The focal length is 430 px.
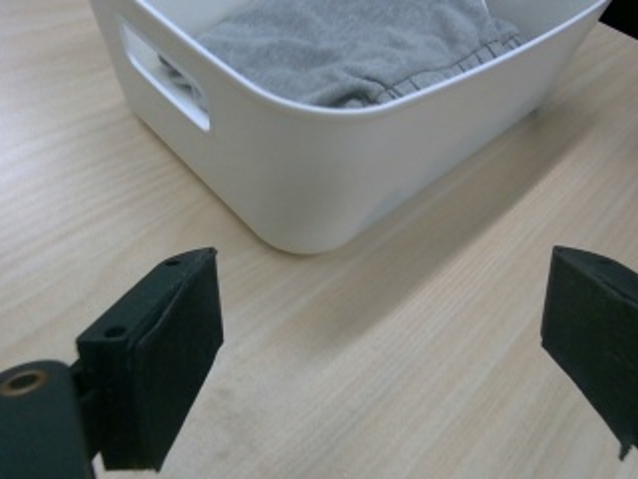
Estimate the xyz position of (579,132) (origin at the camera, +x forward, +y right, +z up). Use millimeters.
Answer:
(316, 199, 82)

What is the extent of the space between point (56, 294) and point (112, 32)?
12.6 cm

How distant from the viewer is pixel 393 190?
0.211 metres

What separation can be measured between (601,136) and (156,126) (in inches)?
12.35

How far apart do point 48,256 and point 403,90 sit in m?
0.199

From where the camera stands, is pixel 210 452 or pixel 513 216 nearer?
pixel 210 452

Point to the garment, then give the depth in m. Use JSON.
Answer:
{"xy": [355, 50], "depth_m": 0.292}

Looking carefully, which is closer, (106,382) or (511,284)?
(106,382)

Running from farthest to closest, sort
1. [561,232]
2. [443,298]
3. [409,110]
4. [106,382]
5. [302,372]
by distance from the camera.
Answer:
1. [561,232]
2. [443,298]
3. [302,372]
4. [409,110]
5. [106,382]

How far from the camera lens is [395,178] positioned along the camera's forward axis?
0.200 meters

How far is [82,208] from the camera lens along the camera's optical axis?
0.224 m

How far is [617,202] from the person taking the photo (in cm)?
27.2

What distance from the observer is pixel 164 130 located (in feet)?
0.778

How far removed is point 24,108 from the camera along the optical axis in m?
0.266

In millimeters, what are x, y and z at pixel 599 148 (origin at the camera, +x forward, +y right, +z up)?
(306, 208, 67)

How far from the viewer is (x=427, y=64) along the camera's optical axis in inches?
10.26

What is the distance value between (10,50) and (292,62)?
0.186m

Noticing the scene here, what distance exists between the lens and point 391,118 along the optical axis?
0.496ft

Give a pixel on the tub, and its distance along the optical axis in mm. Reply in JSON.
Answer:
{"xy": [325, 170], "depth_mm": 163}
